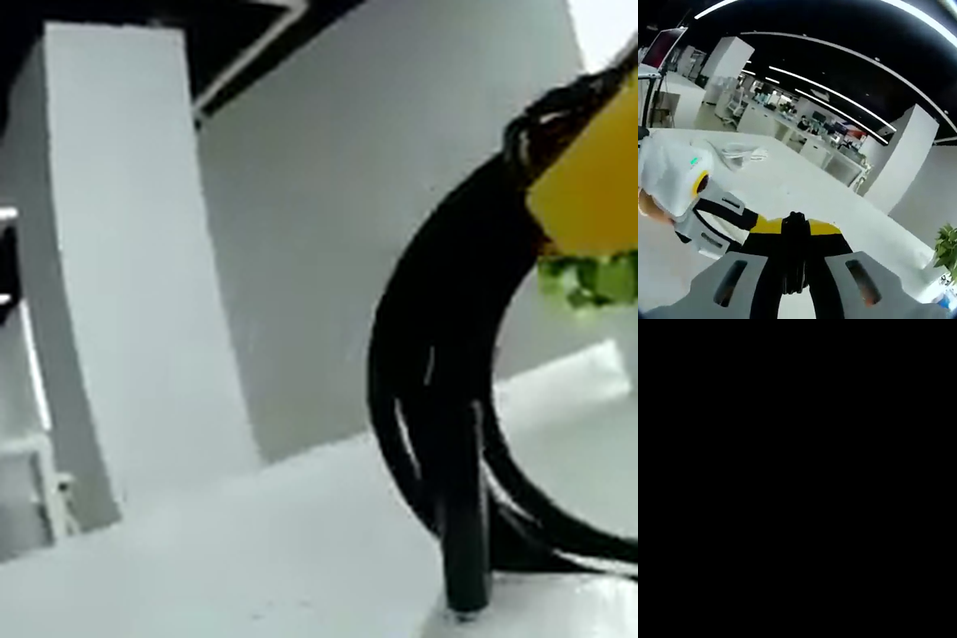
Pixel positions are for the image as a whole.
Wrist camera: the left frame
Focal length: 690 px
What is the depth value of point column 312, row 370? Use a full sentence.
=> The distance between the lens and point column 312, row 370 is 3.6 m.
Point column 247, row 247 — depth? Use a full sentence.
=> Relative to the camera, point column 247, row 247 sits at a depth of 3.9 m.
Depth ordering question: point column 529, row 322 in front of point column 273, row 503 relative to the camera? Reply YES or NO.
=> NO.
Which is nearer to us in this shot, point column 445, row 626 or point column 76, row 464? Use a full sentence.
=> From the camera's viewpoint, the closer of point column 445, row 626 and point column 76, row 464 is point column 445, row 626.
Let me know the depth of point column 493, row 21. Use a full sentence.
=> Relative to the camera, point column 493, row 21 sits at a depth of 2.5 m.
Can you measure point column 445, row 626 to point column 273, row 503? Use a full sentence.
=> The vector from point column 445, row 626 to point column 273, row 503 has a length of 0.7 m.
